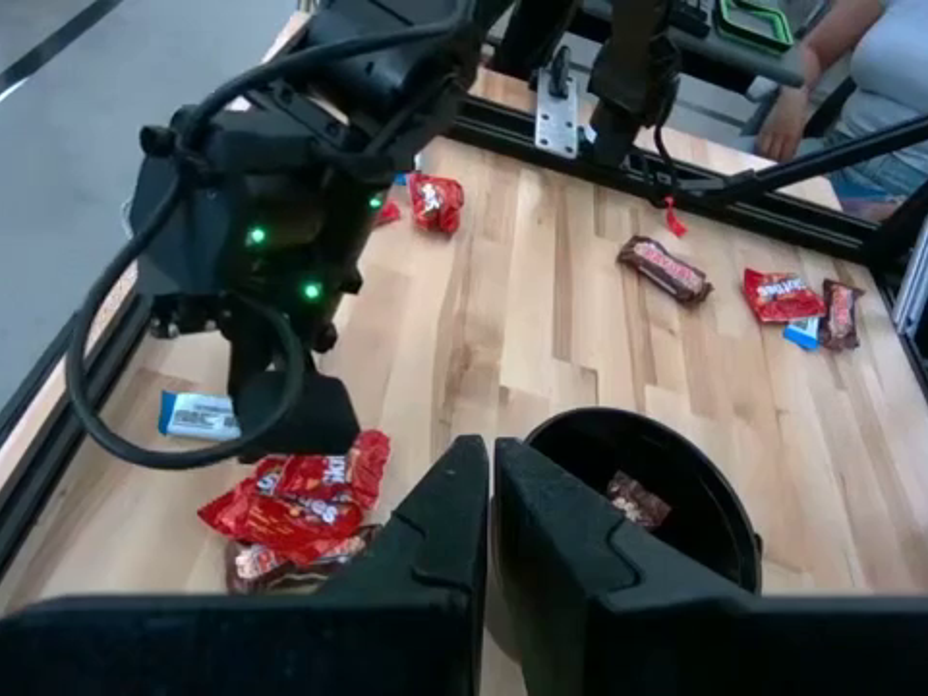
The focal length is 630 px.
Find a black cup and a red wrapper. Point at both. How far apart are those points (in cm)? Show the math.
Black cup: pixel (598, 441), depth ≈ 39.0 cm
Red wrapper: pixel (783, 300), depth ≈ 65.8 cm
Gap in the image plane ≈ 29.0 cm
Depth gap = 65.8 - 39.0 = 26.8 cm
Straight-line distance = √(gap in the image plane² + depth gap²) = √(29.0² + 26.8²) = 39.5 cm
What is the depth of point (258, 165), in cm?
26.0
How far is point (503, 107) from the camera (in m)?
0.750
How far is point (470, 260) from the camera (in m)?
0.597
